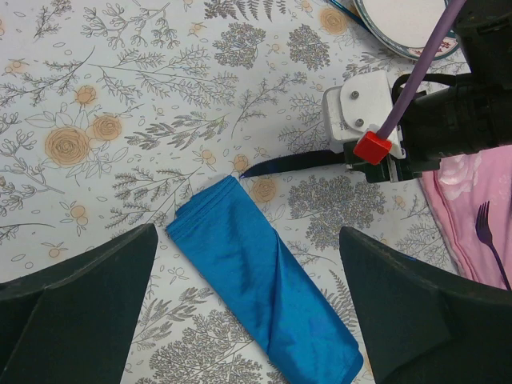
The left/right displacement of the knife at column 314, row 159 relative to the tool tip is 7.6 cm right.
For the fingertips to be even with the knife at column 314, row 159, the arm must advance 18.6 cm.
